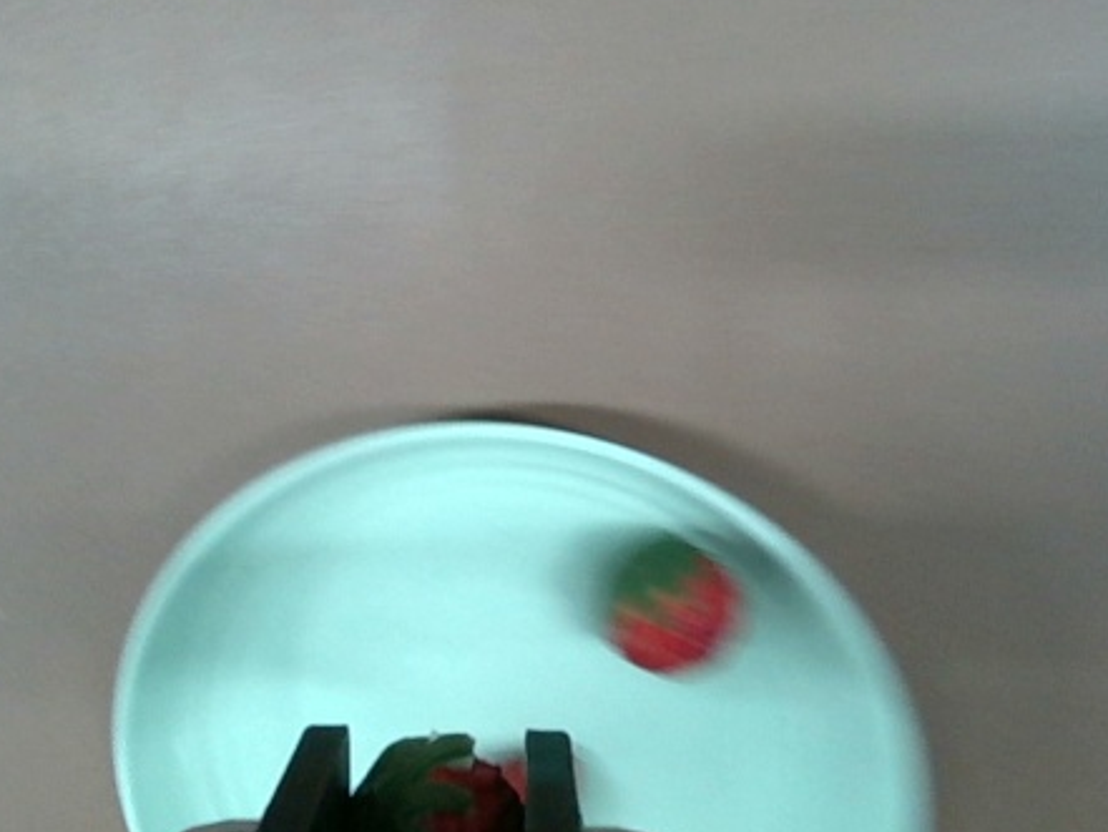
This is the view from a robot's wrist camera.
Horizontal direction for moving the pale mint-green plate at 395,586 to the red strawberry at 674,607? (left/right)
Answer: Right
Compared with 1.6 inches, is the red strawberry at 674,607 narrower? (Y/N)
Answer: Y
